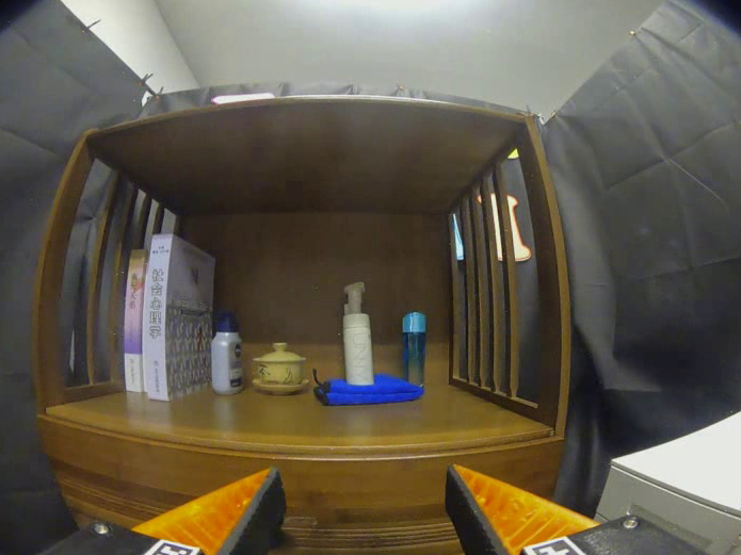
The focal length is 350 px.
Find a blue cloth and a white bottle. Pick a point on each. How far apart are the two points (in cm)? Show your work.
Blue cloth: pixel (337, 392), depth ≈ 45.5 cm
White bottle: pixel (356, 321), depth ≈ 55.1 cm
Offset in the image plane ≈ 11.2 cm
Depth offset = 55.1 - 45.5 = 9.6 cm
Straight-line distance = √(offset in the image plane² + depth offset²) = √(11.2² + 9.6²) = 14.8 cm
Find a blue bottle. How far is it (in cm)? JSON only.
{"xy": [413, 323], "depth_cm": 53.7}
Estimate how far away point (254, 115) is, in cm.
30.8
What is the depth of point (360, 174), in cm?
47.7
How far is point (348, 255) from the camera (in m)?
0.643
